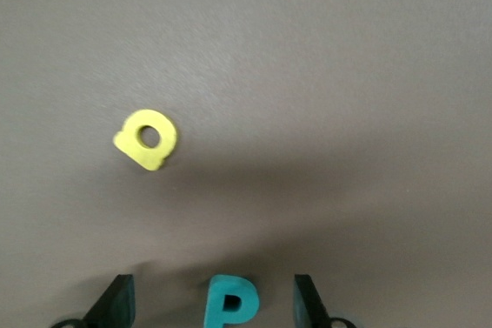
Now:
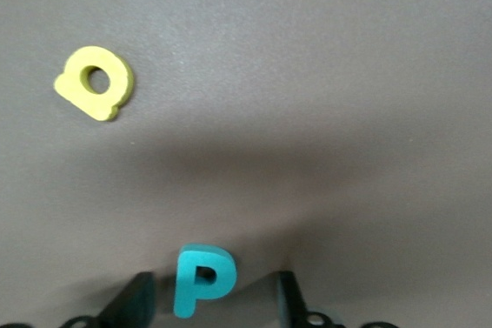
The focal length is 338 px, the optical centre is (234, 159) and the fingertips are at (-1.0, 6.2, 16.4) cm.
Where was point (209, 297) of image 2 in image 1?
[235, 322]
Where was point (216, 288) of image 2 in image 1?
[242, 313]
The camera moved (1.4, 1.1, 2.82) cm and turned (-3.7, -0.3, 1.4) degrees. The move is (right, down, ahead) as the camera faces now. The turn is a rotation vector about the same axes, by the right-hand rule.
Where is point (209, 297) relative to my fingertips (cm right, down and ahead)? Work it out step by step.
Match in image 1: (235, 322)
Lens distortion: small
Without the rotation = (235, 322) rotated by (3.7, 0.3, -1.4) degrees = (240, 296)
Parallax in x = 240 - 209 = 31 px
Pixels from centre = 240 - 234 = 6 px
Depth = (focal length · move right - pixels from centre · move ahead) / parallax = (338 · 1.4 - 6 · 2.82) / 31 = (473.2 - 16.92) / 31 = 456.28 / 31 = 14.7 cm
Right of the camera = (x - centre x) · depth / focal length = (209 - 234) · 14.7 / 338 = -1.1 cm
Down from the camera = (y - centre y) · depth / focal length = (297 - 159) · 14.7 / 338 = 6.0 cm
Offset = (right, down, depth) - fingertips = (-1.1, 6.0, 14.7) - (-1.0, 6.2, 16.4) = (-0.1, -0.2, -1.7) cm
Would closing now pinch that exact spot? yes
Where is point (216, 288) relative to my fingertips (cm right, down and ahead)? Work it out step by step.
Match in image 1: (242, 313)
Lens distortion: small
Without the rotation = (242, 313) rotated by (3.7, 0.3, -1.4) degrees = (247, 287)
Parallax in x = 247 - 216 = 31 px
Pixels from centre = 247 - 234 = 13 px
Depth = (focal length · move right - pixels from centre · move ahead) / parallax = (338 · 1.4 - 13 · 2.82) / 31 = (473.2 - 36.66) / 31 = 436.54 / 31 = 14.1 cm
Right of the camera = (x - centre x) · depth / focal length = (216 - 234) · 14.1 / 338 = -0.8 cm
Down from the camera = (y - centre y) · depth / focal length = (288 - 159) · 14.1 / 338 = 5.4 cm
Offset = (right, down, depth) - fingertips = (-0.8, 5.4, 14.1) - (-1.0, 6.2, 16.4) = (0.2, -0.8, -2.3) cm
Would closing now pinch that exact spot? maybe
